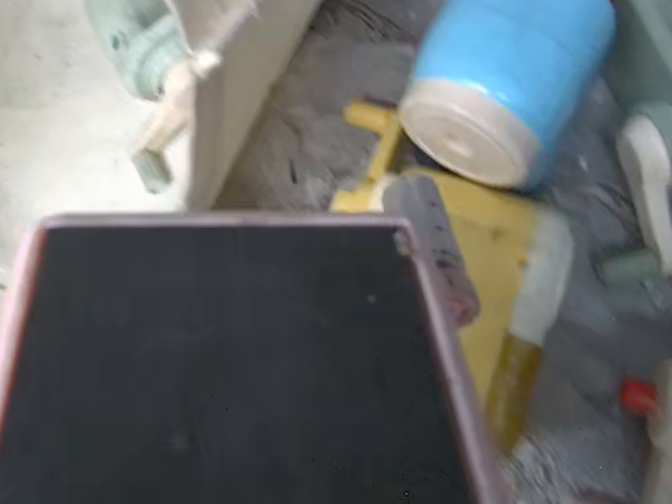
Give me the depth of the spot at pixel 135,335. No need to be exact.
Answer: 3in
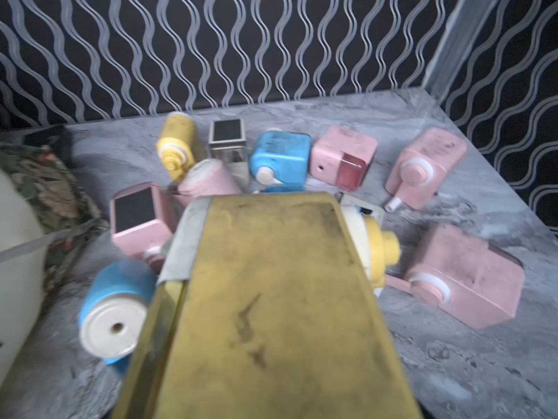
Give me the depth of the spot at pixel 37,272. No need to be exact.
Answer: 9in
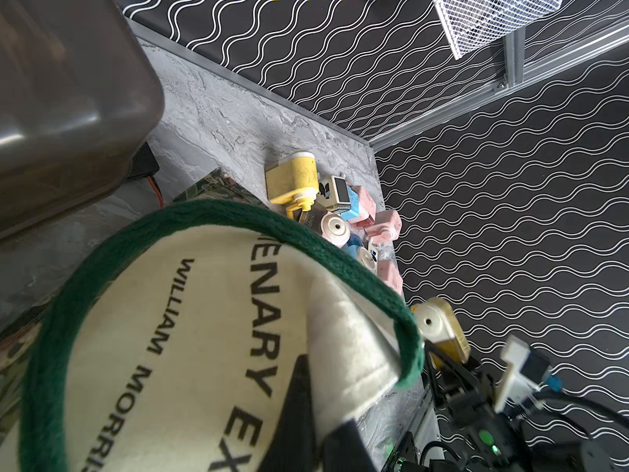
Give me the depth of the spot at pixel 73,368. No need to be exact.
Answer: 4in
